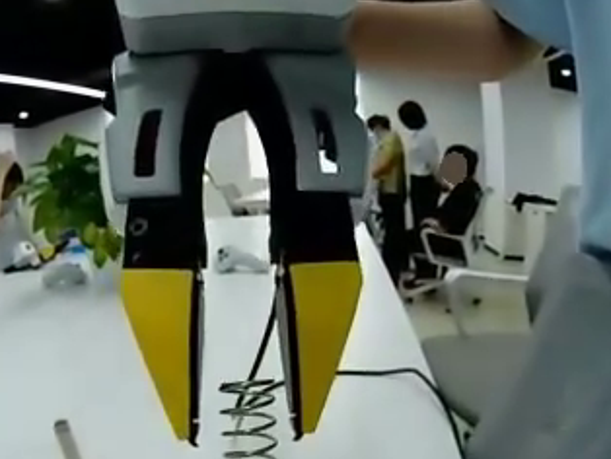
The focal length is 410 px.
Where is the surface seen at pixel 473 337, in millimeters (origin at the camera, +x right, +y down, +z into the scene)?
(494, 287, 1093)

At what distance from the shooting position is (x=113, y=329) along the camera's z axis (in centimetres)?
53.6

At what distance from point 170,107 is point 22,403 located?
0.38m

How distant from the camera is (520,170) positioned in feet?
13.09

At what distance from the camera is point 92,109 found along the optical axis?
5.66 metres

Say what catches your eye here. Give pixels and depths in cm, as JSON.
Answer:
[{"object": "bare pin", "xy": [71, 456], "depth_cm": 20.5}]

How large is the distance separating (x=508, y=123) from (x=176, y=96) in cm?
459.5

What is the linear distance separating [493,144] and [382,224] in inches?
69.80

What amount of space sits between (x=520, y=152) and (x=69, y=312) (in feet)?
14.55

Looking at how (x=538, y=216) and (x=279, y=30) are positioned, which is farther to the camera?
(x=538, y=216)

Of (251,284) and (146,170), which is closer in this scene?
(146,170)

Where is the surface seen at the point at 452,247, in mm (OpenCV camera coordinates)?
(1005, 88, 2704)

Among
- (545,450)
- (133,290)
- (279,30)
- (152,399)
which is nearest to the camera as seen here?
(133,290)

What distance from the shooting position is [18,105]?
523.7 centimetres

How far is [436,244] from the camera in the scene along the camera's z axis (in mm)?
2783

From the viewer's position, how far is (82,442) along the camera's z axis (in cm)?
26.9

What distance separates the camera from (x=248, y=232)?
1.40 metres

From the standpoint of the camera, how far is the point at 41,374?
390mm
